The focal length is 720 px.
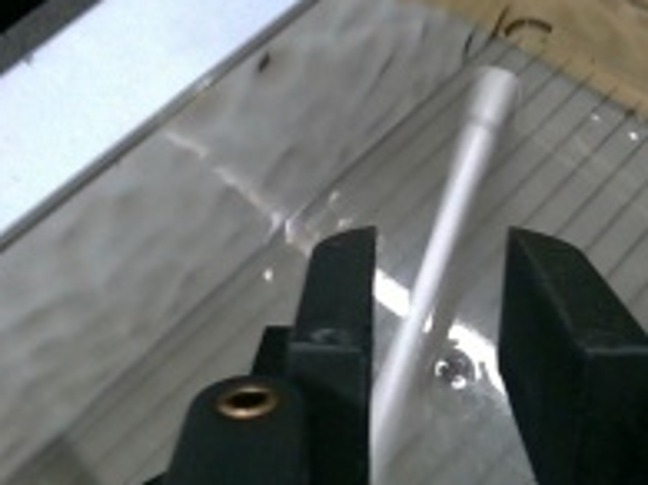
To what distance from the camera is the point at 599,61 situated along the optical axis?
0.826ft

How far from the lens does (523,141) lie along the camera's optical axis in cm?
24.2

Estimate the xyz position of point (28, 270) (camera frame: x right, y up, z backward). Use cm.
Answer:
(-6.9, -0.7, -17.4)

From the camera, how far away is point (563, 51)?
0.848 ft

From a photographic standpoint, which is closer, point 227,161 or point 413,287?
point 227,161

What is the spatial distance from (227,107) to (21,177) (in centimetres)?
11.9

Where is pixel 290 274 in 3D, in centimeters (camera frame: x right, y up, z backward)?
(-1.0, -1.0, -23.0)

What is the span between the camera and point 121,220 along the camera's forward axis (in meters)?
0.19

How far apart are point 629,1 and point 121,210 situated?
175mm

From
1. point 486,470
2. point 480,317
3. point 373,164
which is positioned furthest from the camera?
point 373,164

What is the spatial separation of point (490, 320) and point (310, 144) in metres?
0.08

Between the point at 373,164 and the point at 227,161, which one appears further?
the point at 373,164

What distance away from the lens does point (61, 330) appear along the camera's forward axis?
19.4 cm

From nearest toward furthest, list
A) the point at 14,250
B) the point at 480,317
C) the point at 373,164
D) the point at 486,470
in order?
the point at 14,250, the point at 486,470, the point at 480,317, the point at 373,164

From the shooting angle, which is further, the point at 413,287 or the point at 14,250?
the point at 413,287

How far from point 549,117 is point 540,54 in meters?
0.03

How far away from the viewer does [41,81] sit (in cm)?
29.2

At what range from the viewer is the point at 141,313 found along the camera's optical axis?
21.4 centimetres

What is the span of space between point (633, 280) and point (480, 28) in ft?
0.35

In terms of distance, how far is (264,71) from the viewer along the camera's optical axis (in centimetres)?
19.1

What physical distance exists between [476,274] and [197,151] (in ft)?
0.30

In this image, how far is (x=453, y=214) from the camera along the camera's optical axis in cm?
23.1

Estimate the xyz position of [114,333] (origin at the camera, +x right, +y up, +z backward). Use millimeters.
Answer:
(-59, -26, -211)
